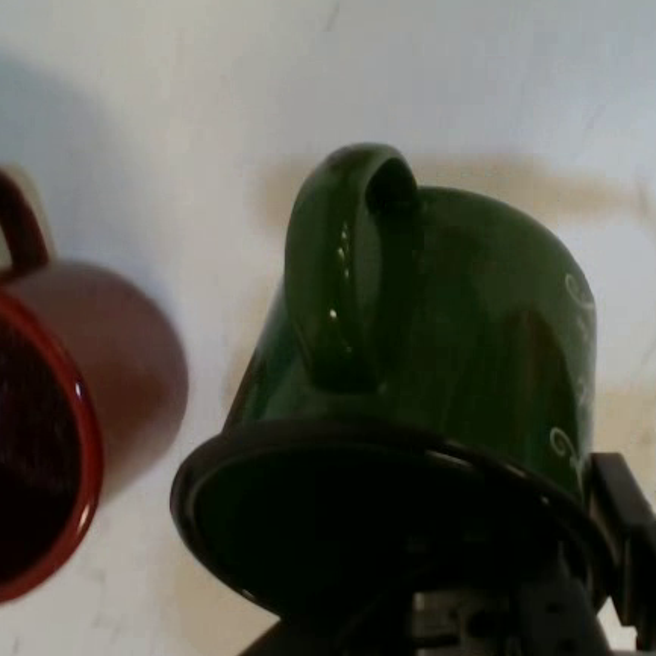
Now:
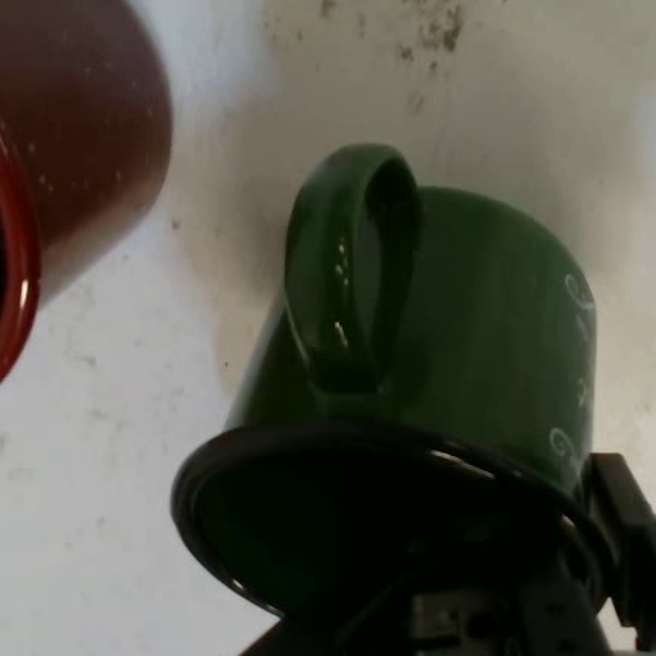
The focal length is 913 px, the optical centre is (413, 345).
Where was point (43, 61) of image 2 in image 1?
[112, 350]
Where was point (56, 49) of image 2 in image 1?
[120, 342]
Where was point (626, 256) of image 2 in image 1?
hidden
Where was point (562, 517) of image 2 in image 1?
moved
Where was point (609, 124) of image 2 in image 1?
hidden
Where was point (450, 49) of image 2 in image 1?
hidden
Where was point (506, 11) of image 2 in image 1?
hidden
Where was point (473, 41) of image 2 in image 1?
hidden
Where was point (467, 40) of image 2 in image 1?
hidden
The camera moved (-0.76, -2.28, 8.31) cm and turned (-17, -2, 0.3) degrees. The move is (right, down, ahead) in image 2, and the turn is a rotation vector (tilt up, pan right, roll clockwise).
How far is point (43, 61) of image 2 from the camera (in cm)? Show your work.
Same point in image 1: (112, 350)
Lens distortion: small
Corrected for the turn = (112, 350) rotated by (17, 2, -0.3) degrees = (134, 74)
Shift in x = 134 - 43 = 91 px
Pixels from centre = 134 - 413 = -279 px
Depth = (focal length · move right - pixels from centre · move ahead) / shift = (913 · (-0.76) - (-279) · 8.31) / 91 = (-693.88 - (-2318.49)) / 91 = 1624.61 / 91 = 17.9 cm
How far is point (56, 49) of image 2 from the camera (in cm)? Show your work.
Same point in image 1: (120, 342)
Lens distortion: small
Corrected for the turn = (120, 342) rotated by (17, 2, -0.3) degrees = (142, 66)
Shift in x = 142 - 56 = 86 px
Pixels from centre = 142 - 413 = -271 px
Depth = (focal length · move right - pixels from centre · move ahead) / shift = (913 · (-0.76) - (-271) · 8.31) / 86 = (-693.88 - (-2252.01)) / 86 = 1558.13 / 86 = 18.1 cm
